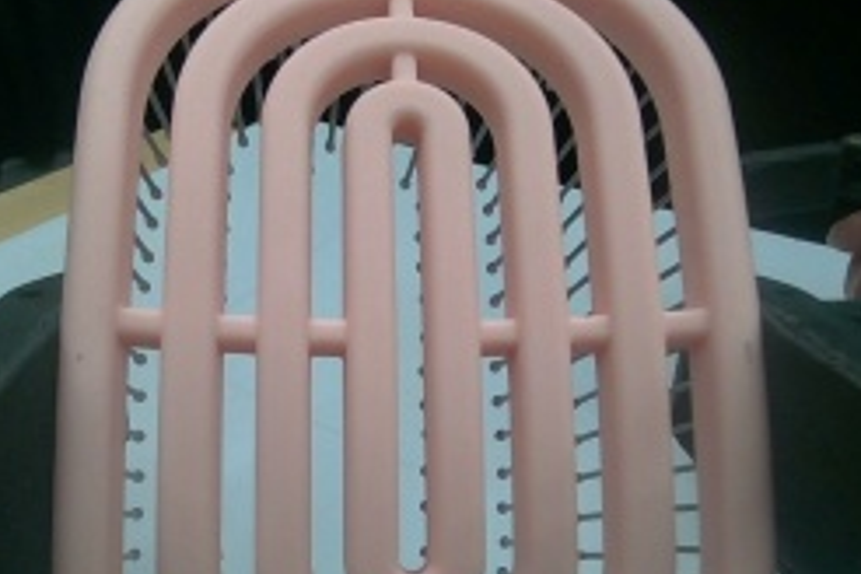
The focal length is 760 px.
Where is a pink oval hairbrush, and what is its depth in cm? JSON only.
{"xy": [456, 183], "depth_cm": 8.1}
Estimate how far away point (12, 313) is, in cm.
8.4
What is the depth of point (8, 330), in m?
0.080
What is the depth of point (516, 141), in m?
0.082
